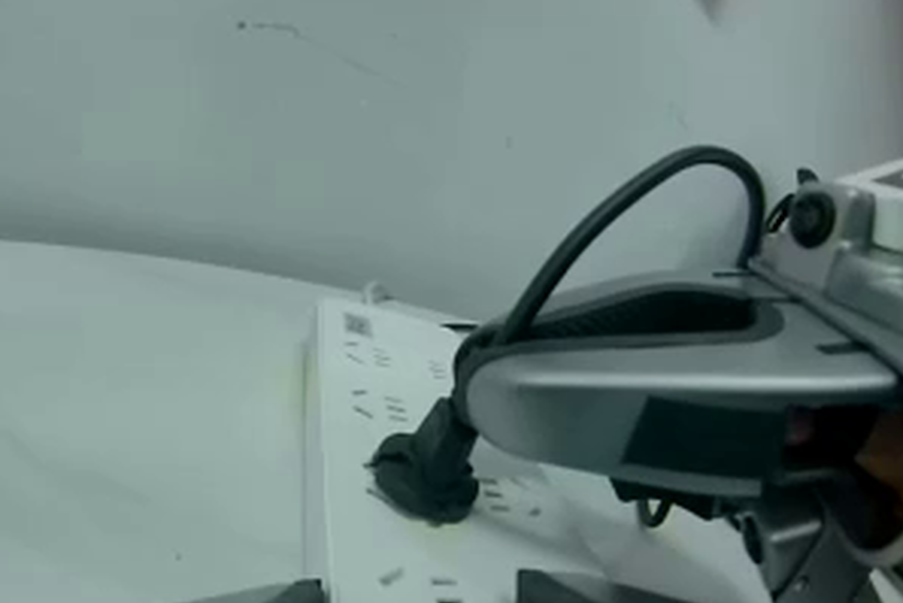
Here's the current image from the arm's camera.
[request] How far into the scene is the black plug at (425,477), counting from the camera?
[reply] I'd estimate 12.0 centimetres.
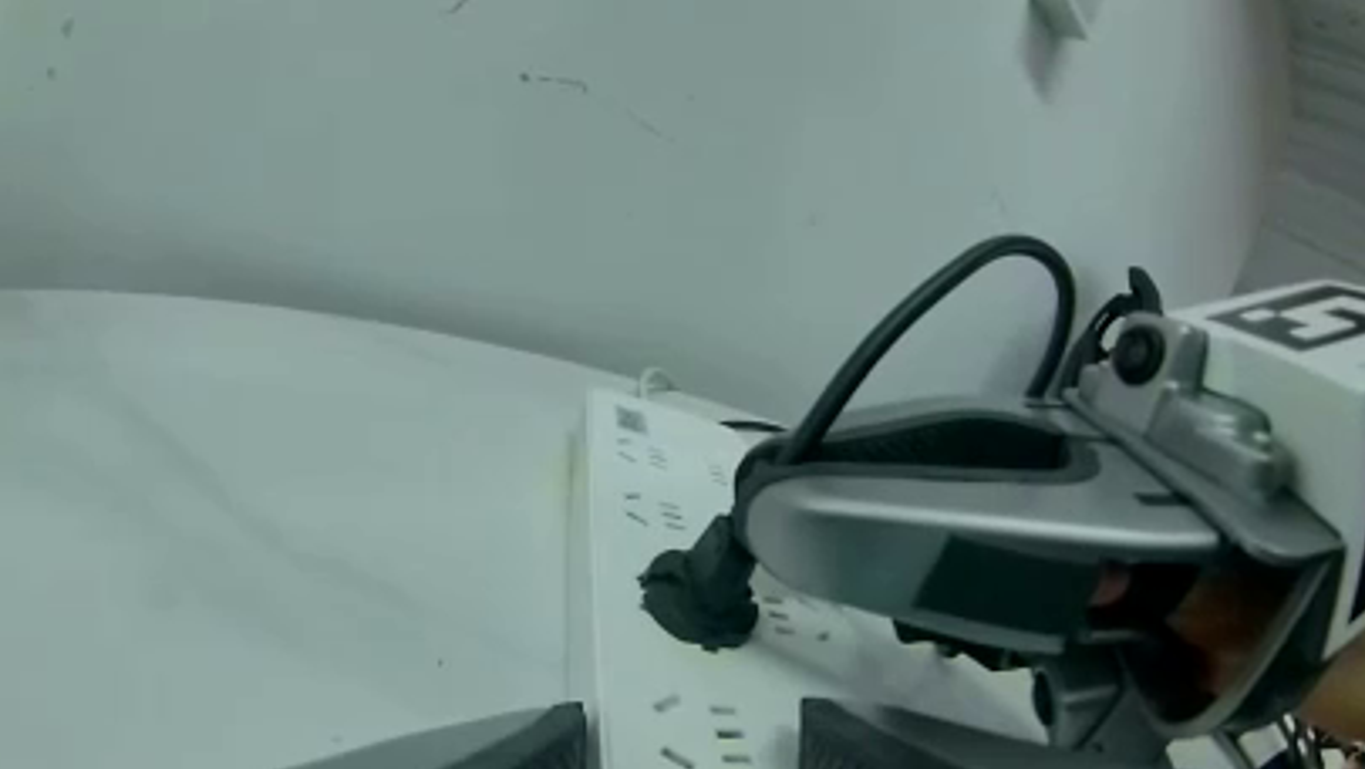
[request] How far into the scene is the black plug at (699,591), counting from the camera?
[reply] I'd estimate 12.0 centimetres.
